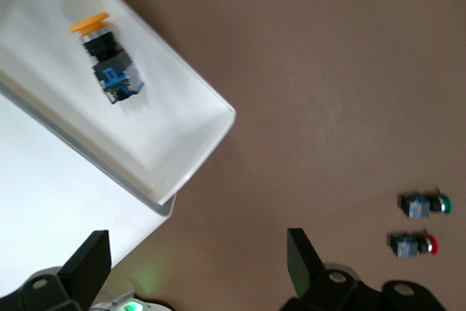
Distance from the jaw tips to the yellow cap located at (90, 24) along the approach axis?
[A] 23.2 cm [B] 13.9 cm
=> [B] 13.9 cm
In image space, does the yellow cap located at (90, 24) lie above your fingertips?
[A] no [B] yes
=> [B] yes
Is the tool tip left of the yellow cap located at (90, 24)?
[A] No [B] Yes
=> [A] No
